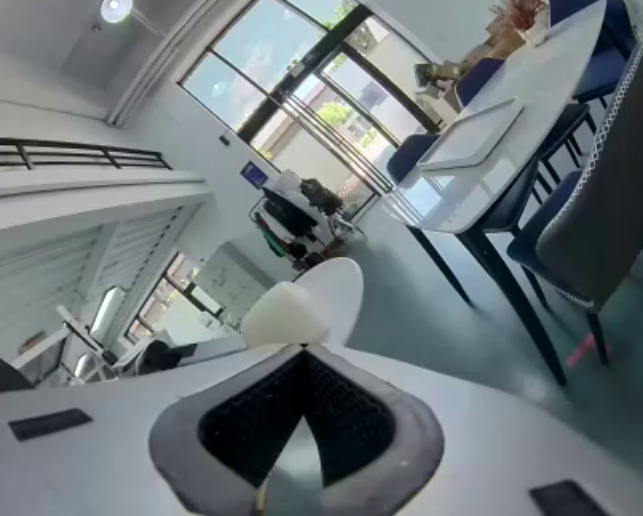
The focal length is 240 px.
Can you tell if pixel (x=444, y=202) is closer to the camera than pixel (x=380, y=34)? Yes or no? Yes
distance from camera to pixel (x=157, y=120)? Roughly 11.0 feet
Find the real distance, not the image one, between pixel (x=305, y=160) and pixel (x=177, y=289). Roughly 12.3 feet
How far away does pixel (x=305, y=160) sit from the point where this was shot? Roughly 13.1 feet
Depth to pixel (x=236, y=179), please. Roughly 12.4 feet
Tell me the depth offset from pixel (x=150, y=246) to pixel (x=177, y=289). Roughly 2.9 feet
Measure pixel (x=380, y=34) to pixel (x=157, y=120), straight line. Roughly 14.5 feet
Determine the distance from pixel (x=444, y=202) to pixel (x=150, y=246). Roughly 15.2 feet
